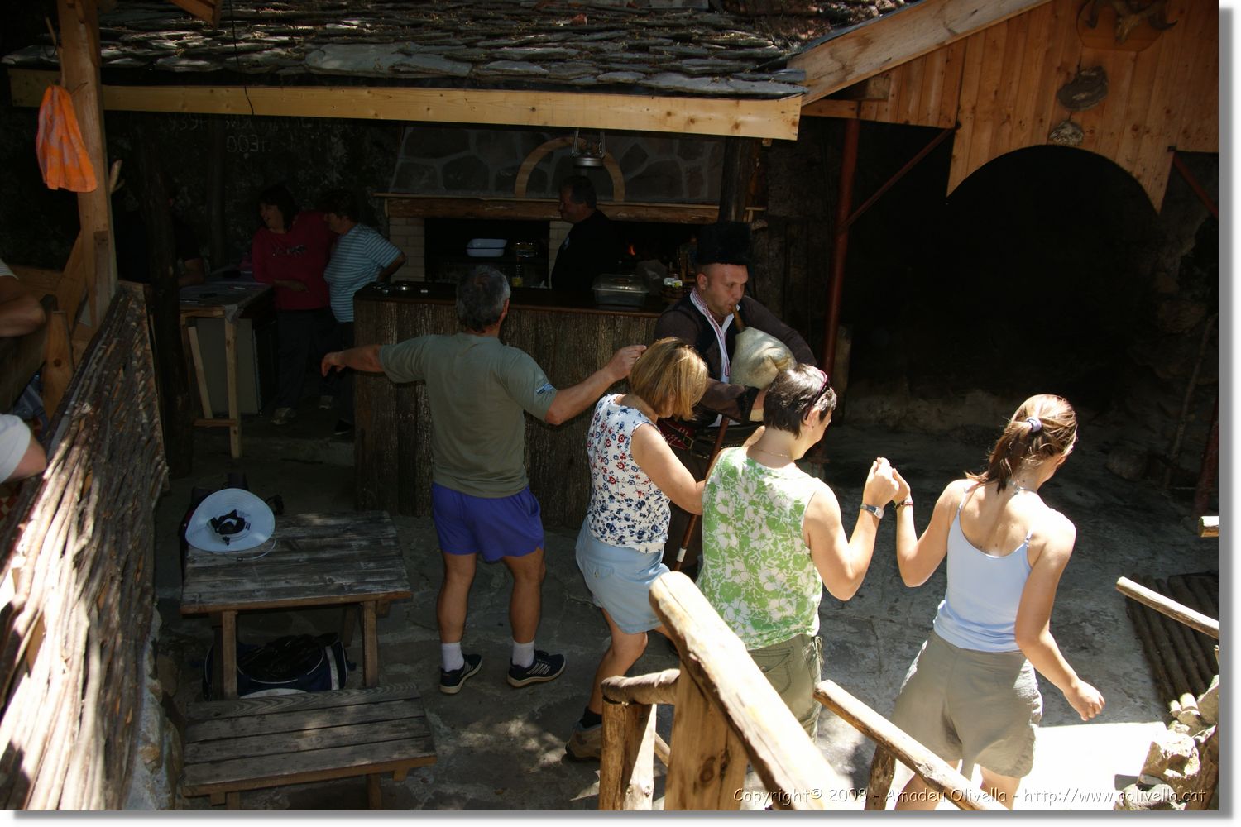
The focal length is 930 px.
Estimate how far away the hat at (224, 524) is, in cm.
368.0
